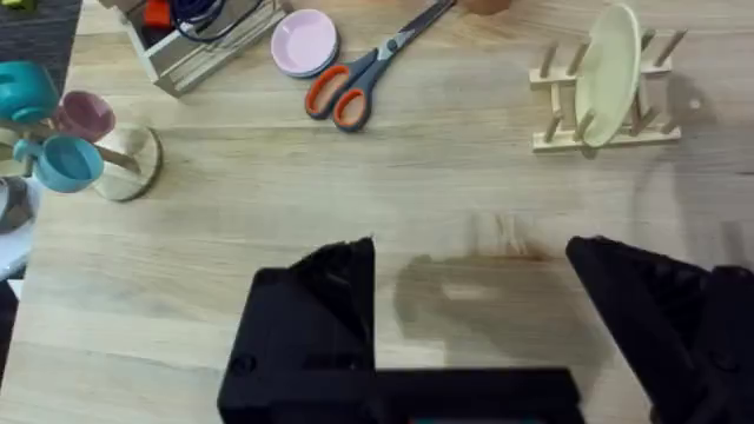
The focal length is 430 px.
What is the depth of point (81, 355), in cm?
50.3
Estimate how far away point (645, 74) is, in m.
0.408
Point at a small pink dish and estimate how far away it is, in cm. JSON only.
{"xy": [304, 37], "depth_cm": 50.1}
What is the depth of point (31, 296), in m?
0.535
